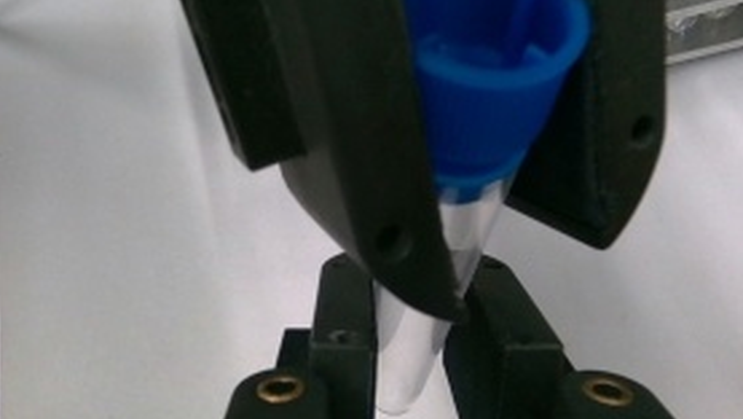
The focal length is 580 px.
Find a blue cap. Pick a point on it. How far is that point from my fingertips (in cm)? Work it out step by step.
Where the fingertips would meet: pixel (396, 297), depth: about 11.2 cm
Blue cap: pixel (494, 9), depth: about 5.7 cm
Ahead = object depth - fingertip depth = 5.7 - 11.2 = -5.5 cm
Right of the fingertips: about 0.5 cm
Down from the fingertips: about -3.2 cm
Total distance = sqrt(ahead^2 + right^2 + down^2) = sqrt((-5.5)^2 + 0.5^2 + (-3.2)^2) = 6.4 cm
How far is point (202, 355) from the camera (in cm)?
22.1
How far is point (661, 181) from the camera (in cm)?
24.2
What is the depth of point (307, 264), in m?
0.235
